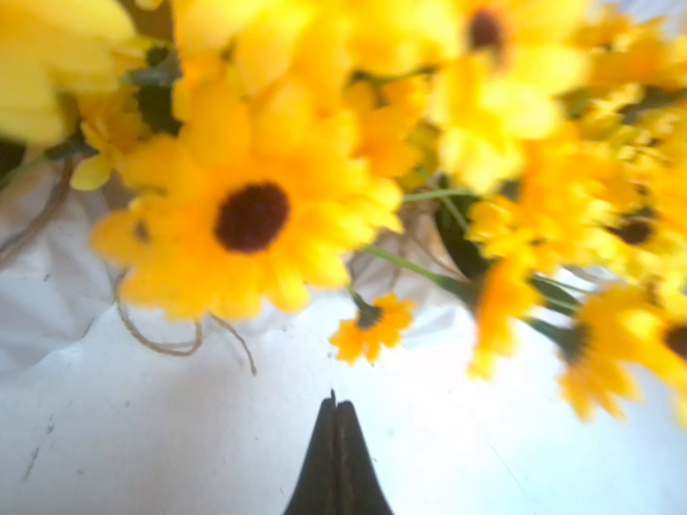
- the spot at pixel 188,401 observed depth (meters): 0.136
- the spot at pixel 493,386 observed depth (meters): 0.221
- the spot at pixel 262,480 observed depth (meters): 0.137
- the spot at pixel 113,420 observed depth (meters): 0.122
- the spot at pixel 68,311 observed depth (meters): 0.108
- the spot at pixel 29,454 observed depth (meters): 0.108
